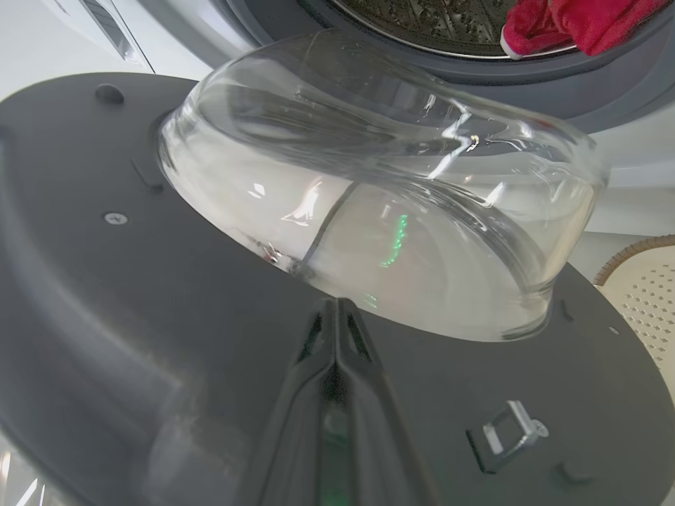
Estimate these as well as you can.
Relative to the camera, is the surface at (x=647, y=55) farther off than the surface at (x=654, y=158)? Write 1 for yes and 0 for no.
0
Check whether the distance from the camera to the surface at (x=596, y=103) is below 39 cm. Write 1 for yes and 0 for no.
1
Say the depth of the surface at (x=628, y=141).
31.7 cm.
